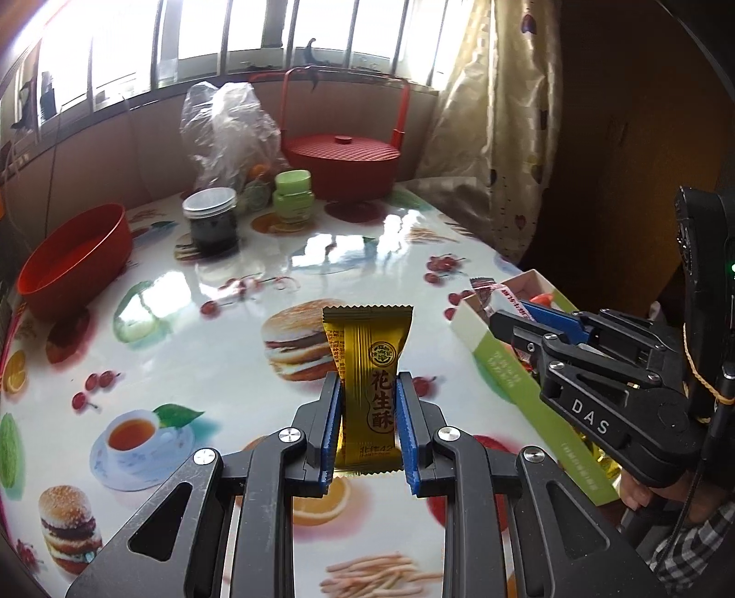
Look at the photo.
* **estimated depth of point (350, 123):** 22 inches
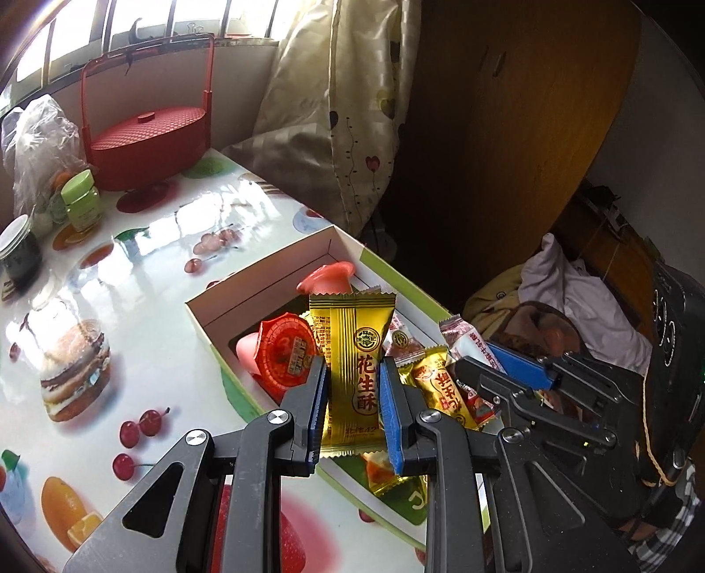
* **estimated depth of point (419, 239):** 37 inches
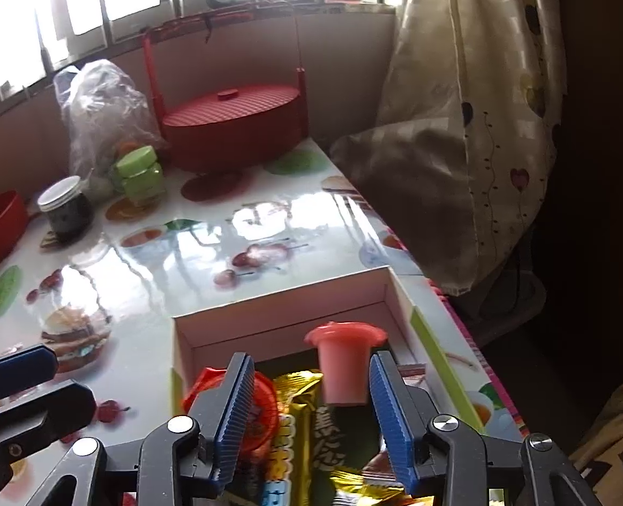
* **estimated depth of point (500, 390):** 7 inches
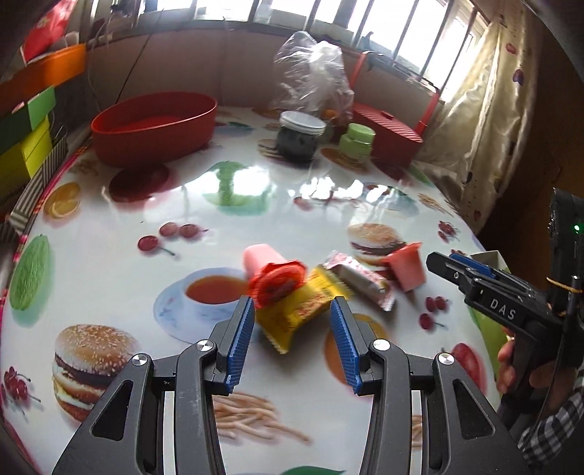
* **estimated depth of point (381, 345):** 3 inches
